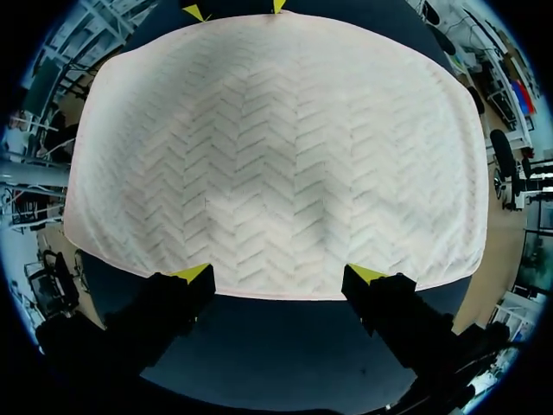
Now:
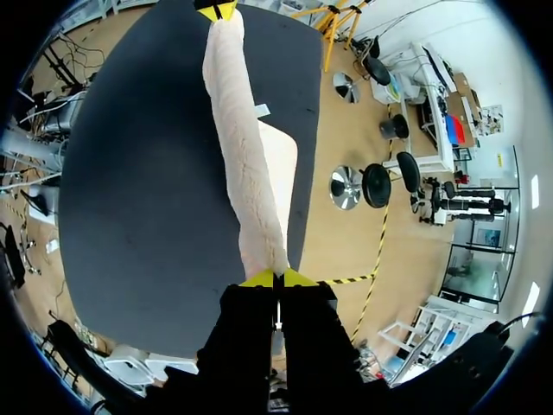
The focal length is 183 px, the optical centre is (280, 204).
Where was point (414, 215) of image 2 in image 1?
[498, 202]
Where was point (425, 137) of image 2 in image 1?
[492, 110]
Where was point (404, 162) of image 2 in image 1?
[498, 142]
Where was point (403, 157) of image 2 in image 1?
[498, 136]
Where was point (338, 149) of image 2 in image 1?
hidden
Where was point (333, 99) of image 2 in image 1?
hidden
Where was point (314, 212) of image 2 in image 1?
hidden
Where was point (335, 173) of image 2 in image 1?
hidden
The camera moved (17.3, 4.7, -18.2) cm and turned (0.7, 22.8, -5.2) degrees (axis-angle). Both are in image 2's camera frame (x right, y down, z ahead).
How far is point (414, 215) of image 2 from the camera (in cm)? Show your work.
In image 1: (498, 202)
Lens distortion: too large to triangulate
Depth ~ 200.3 cm
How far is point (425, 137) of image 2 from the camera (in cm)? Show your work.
In image 1: (492, 110)
Lens distortion: too large to triangulate
Depth ~ 222.9 cm
